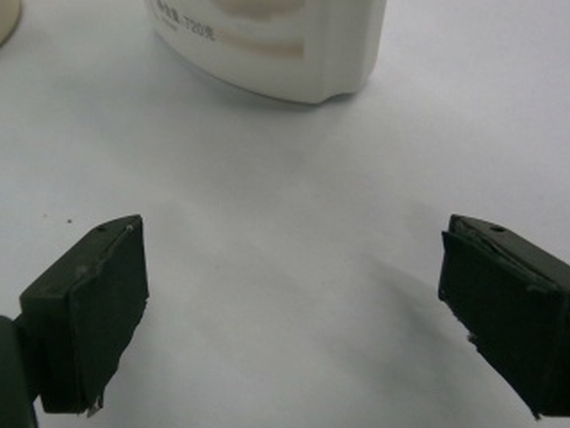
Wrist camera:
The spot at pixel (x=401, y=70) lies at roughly 159 mm from the camera.
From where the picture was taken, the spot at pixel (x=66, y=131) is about 143 mm away.
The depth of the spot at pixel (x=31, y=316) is 58 mm.
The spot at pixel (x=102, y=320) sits 68 mm from the camera.
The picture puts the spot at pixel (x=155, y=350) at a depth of 109 mm.
